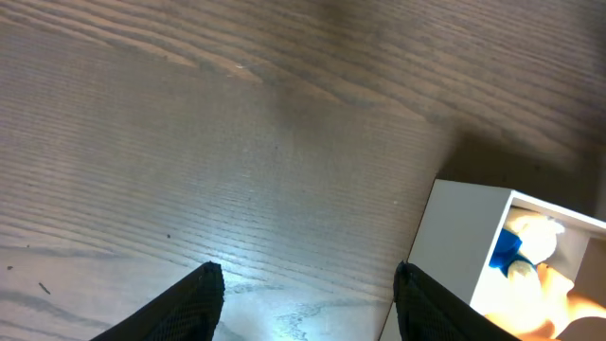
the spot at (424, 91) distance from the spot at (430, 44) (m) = 0.046
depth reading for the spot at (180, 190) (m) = 0.278
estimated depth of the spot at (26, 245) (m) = 0.267
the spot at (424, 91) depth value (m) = 0.295
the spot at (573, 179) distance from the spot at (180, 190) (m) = 0.391
